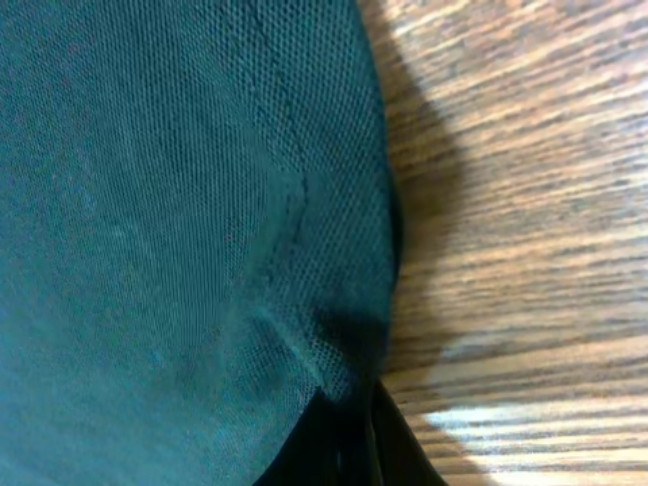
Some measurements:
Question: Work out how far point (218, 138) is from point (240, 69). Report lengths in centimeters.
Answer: roughly 1.3 centimetres

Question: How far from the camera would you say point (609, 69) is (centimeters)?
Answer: roughly 5.3 centimetres

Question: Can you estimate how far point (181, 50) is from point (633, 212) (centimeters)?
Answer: roughly 7.3 centimetres

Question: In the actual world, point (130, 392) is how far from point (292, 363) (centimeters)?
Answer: roughly 6.4 centimetres

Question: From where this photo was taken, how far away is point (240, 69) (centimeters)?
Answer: roughly 6.8 centimetres

